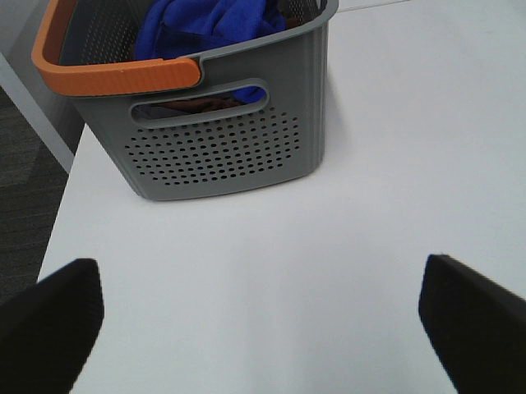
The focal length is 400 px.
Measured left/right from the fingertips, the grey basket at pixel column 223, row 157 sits 0.035 m to the left.
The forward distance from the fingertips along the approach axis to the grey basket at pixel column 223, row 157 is 0.288 m.
